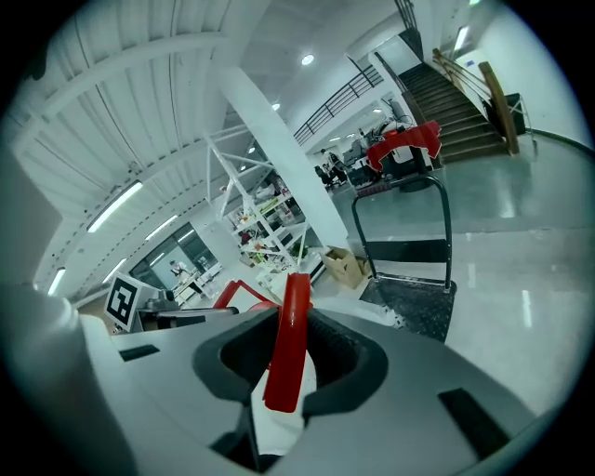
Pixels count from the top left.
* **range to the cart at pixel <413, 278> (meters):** 0.756
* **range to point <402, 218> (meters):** 1.250
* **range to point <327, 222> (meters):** 1.425
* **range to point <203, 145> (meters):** 2.070
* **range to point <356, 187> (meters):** 3.090
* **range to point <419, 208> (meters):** 1.164
